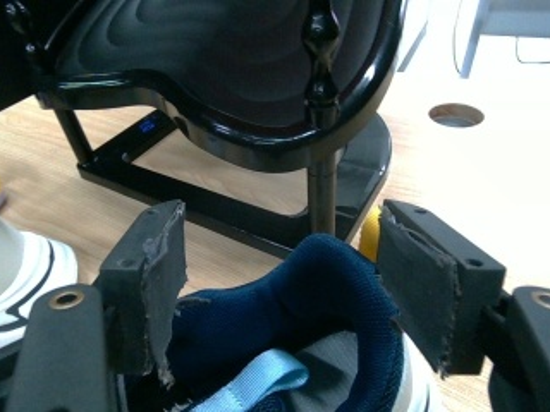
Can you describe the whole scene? Two worn, dark gripper jaws sit on either side of a shoe with a padded navy opening and a light blue fabric loop. Behind it, a glossy black piece of furniture with a curved edge and turned posts stands on a light wood-look surface. Part of a white item with black lines shows at the left, and there is a round hole in the surface at the upper right.
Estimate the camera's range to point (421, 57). Point (421, 57) lies at roughly 194.8 centimeters from the camera.
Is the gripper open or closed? The gripper is open, with a wide gap between its two jaws.
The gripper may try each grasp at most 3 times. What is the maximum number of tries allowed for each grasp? 3 tries
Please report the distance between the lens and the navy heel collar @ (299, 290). From the lens, the navy heel collar @ (299, 290) is about 14.1 centimeters away.
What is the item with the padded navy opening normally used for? Wearing on a foot
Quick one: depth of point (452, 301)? The range from the camera to point (452, 301) is 7.3 centimeters.
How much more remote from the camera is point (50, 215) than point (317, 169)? The depth of point (50, 215) exceeds that of point (317, 169) by 11.4 centimeters.
